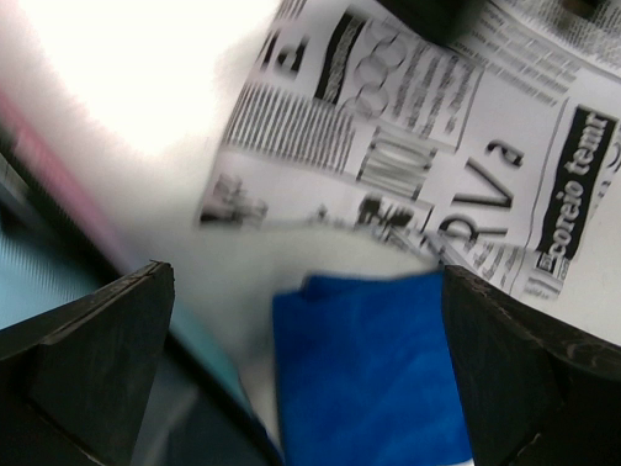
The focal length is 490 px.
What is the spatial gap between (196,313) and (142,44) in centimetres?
16.4

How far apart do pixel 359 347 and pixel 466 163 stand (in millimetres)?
141

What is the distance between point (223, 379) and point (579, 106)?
308 mm

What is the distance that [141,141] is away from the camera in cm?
28.2

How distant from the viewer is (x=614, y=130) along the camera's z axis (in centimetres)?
36.1

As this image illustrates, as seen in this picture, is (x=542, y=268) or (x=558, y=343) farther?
(x=542, y=268)

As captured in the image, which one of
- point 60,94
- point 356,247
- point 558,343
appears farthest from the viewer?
point 356,247

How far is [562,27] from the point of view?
32.3 cm

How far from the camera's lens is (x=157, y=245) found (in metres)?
0.296

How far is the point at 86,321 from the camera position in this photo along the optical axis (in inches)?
3.90

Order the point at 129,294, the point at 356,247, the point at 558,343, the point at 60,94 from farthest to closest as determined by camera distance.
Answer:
the point at 356,247, the point at 60,94, the point at 129,294, the point at 558,343

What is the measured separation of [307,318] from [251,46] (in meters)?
0.172

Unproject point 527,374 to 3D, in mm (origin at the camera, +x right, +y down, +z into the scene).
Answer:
(38, 25, 85)

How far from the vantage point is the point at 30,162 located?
0.553 ft

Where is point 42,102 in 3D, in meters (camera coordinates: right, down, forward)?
(-0.147, -0.071, 0.265)

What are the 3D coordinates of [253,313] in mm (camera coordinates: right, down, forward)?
(-37, 53, 321)

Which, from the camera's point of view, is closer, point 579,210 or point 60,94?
point 60,94

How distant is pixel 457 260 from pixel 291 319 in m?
0.126

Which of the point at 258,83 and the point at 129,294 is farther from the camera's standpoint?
the point at 258,83

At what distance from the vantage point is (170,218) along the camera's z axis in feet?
0.968

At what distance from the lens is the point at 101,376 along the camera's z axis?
0.106m

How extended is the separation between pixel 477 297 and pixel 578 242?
307 mm

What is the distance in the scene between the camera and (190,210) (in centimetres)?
29.7
